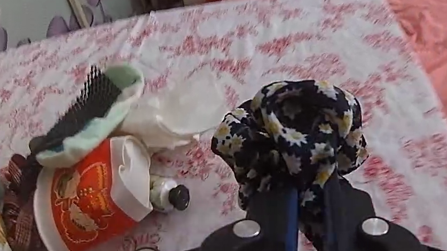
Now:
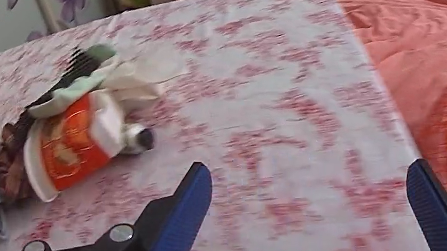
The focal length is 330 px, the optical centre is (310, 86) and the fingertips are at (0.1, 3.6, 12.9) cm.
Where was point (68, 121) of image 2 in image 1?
[82, 177]
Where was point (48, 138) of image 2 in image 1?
[61, 194]
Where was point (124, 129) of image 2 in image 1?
[152, 186]
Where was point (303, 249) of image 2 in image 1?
out of view
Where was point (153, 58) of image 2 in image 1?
[186, 95]
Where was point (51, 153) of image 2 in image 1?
[64, 214]
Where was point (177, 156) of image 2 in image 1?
[216, 220]
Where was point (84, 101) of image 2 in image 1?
[101, 151]
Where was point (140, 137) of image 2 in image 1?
[171, 196]
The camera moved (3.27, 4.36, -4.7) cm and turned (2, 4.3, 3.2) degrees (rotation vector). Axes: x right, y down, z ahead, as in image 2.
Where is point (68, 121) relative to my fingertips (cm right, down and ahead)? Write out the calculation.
Same point in image 1: (82, 177)
Lens distortion: too large to triangulate
Depth by eye ~ 19.5 cm
Right of the camera ~ -18.0 cm
Down from the camera ~ 2.6 cm
Offset = (right, down, depth) - fingertips = (-18.0, 2.6, 19.5) - (0.1, 3.6, 12.9) = (-18.1, -1.0, 6.6) cm
Would the fingertips close on that exact spot? no
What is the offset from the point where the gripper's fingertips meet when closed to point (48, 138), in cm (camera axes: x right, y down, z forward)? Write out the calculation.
Same point in image 1: (61, 194)
Lens distortion: too large to triangulate
Depth by eye ~ 18.8 cm
Right of the camera ~ -19.7 cm
Down from the camera ~ 4.0 cm
Offset = (right, down, depth) - fingertips = (-19.7, 4.0, 18.8) - (0.1, 3.6, 12.9) = (-19.8, 0.4, 5.9) cm
Would the fingertips close on that exact spot? no
